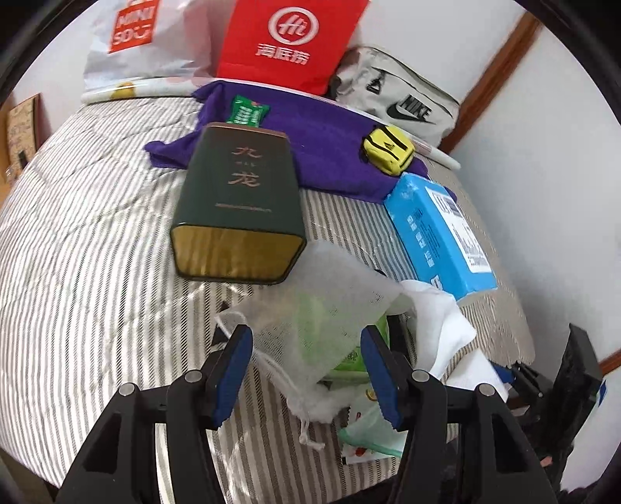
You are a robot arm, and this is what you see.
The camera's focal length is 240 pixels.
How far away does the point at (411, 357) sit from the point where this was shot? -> 19.3 cm
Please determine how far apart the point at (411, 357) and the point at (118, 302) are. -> 24.5 cm
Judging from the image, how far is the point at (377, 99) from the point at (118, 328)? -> 55.8 cm
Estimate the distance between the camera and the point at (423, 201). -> 22.8 cm
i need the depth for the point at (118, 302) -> 12.9 cm
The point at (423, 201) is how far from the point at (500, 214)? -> 53.8 cm
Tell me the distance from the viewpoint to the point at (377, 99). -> 39.4 cm
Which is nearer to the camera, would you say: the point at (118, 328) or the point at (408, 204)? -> The point at (118, 328)
